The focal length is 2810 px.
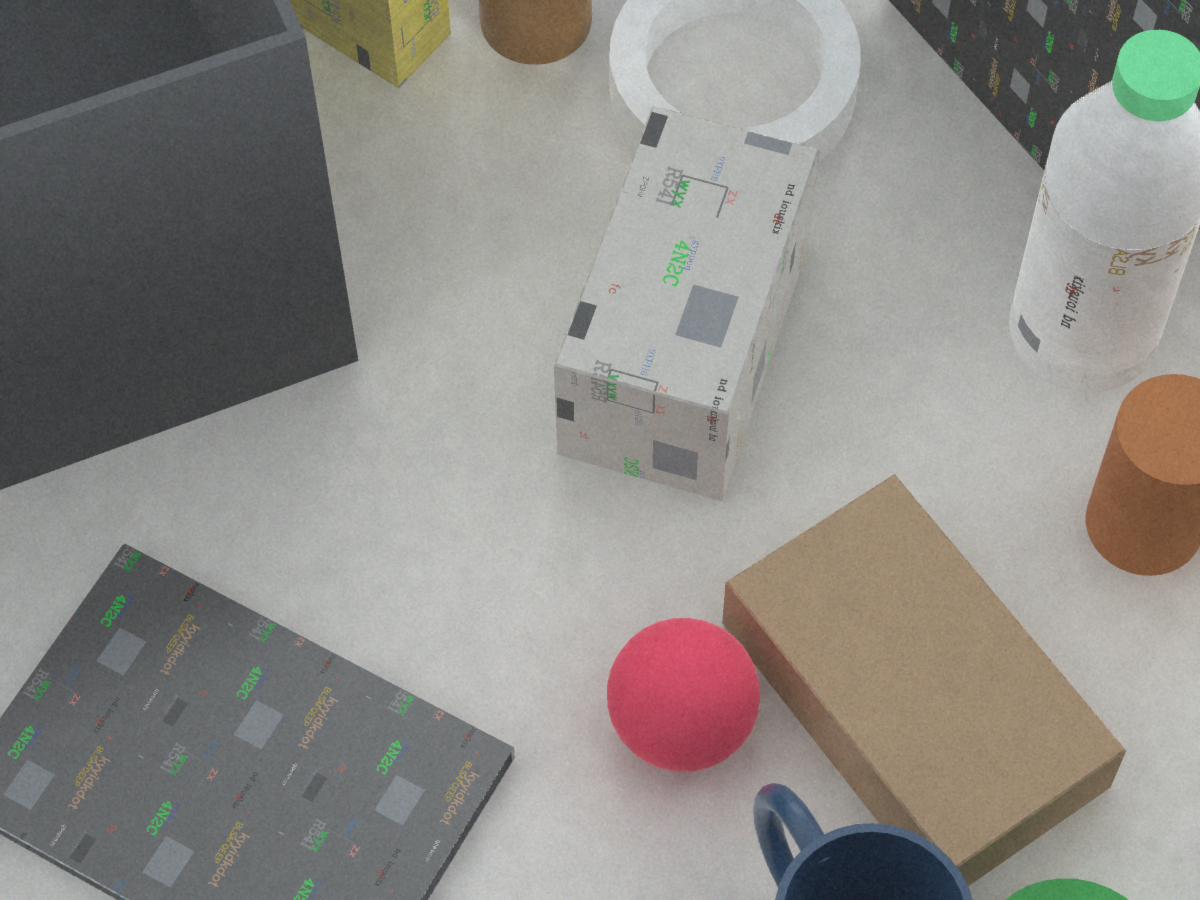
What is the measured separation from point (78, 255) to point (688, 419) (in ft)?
0.765

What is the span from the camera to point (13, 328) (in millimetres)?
1020

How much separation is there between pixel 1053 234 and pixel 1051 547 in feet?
0.416

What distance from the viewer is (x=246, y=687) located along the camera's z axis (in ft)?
3.474

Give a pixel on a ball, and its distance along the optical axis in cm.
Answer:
[683,694], 101.0 cm

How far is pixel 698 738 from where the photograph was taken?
3.327 ft

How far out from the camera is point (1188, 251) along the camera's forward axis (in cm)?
105.9

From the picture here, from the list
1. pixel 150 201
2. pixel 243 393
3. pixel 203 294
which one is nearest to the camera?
pixel 150 201

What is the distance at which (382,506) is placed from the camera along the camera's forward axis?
1107 millimetres

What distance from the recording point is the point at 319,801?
1.037m

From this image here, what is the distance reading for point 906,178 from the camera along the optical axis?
117.8 centimetres

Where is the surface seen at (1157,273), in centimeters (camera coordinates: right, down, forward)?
(20.9, -6.6, 105.3)

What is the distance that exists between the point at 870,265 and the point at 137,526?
0.316 m

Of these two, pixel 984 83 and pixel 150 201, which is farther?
pixel 984 83

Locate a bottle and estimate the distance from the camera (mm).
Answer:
[1113,221], 1020 mm

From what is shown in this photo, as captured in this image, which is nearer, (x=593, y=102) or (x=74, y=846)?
(x=74, y=846)

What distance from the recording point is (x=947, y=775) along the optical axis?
3.321 ft

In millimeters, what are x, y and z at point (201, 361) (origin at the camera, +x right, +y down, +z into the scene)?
(-154, -34, 1090)

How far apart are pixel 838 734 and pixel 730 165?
0.227 metres
